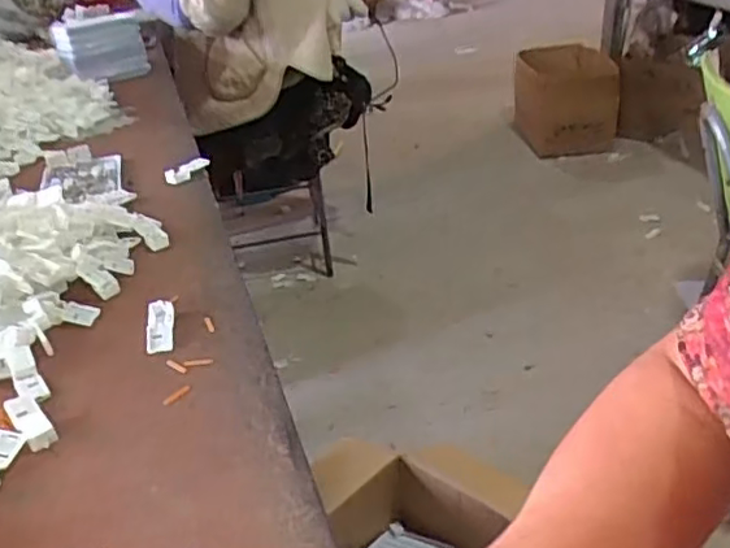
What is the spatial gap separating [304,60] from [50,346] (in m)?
1.124

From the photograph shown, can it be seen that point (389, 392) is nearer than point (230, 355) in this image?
No

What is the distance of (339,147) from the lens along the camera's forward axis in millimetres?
2406

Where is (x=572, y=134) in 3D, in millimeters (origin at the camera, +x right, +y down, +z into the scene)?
(786, -530, 2801)

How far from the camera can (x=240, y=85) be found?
5.108 ft

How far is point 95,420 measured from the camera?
0.514m

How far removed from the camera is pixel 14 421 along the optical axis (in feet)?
1.677

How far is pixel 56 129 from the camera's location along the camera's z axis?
1020mm

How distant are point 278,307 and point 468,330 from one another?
477 millimetres

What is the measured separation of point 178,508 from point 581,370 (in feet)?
4.814

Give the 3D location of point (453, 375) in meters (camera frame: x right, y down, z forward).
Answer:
(0.201, 0.231, 1.671)

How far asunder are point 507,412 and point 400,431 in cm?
24.6

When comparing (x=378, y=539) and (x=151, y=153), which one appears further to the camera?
(x=378, y=539)

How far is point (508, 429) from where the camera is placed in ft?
5.153

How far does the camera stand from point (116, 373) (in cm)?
55.8

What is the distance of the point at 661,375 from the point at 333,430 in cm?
122.7

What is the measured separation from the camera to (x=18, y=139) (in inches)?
38.97

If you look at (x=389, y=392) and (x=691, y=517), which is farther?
(x=389, y=392)

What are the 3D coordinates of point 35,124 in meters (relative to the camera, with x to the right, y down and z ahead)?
(-0.453, -0.207, 1.017)

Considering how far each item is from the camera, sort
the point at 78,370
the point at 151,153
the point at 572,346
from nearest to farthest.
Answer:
1. the point at 78,370
2. the point at 151,153
3. the point at 572,346

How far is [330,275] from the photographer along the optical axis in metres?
2.009

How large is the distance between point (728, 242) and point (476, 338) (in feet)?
2.081

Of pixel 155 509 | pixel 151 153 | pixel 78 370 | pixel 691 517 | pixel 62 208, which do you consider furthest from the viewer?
pixel 151 153
